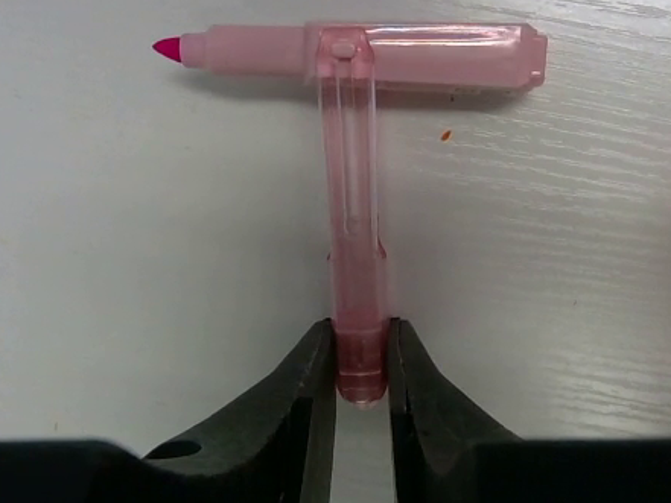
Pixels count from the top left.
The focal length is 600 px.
is the spot at (x=410, y=50) closer than 2.7 inches to the camera

nope

is the spot at (x=131, y=265) closer than 4.2 inches to the camera

nope

is the spot at (x=263, y=164) closer than 2 inches to the camera

nope

is the spot at (x=370, y=389) closer than 9.2 inches to the camera

yep

is the spot at (x=219, y=435) closer than 7 inches to the camera

yep

